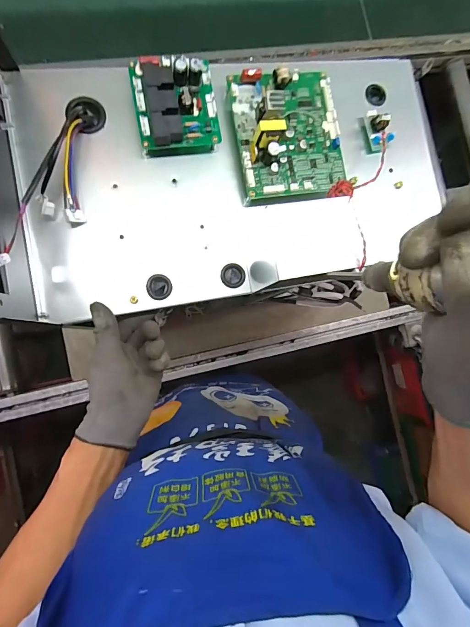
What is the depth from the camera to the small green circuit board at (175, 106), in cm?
40.4
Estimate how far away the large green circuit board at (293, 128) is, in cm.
41.4
